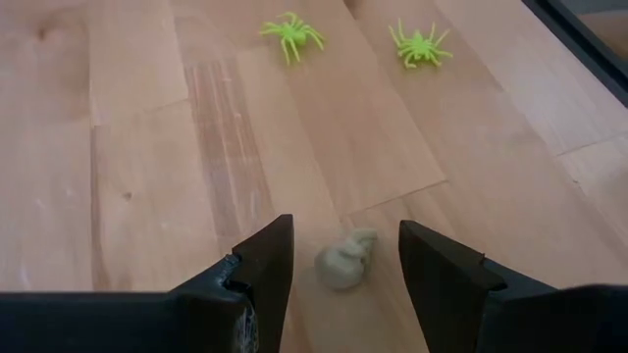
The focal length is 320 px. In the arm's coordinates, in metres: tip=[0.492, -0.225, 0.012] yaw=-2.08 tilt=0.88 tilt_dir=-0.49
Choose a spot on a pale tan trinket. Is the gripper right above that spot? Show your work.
Pale tan trinket: pixel (345, 264)
Spot straight below the gripper: (344, 243)
Offset right in the image ≈ 0.000 m
Offset up in the image ≈ -0.008 m
Image right, in the arm's axes = (cos(yaw), sin(yaw)) = (cos(-2.08), sin(-2.08)) = (-0.487, -0.873)
Image up, in the arm's axes = (-sin(yaw), cos(yaw)) = (0.873, -0.487)
Move = offset right × image right + offset up × image up = 0.000 × (-0.487, -0.873) + (-0.008) × (0.873, -0.487) = (-0.007, 0.004) m
Goal = tip + move = (0.492, -0.225) + (-0.007, 0.004) = (0.485, -0.221) m
Length of the move = √((-0.007)² + 0.004²) = 0.008 m
Lined up (within 0.02 m)? 0.008 < 0.02, so yes
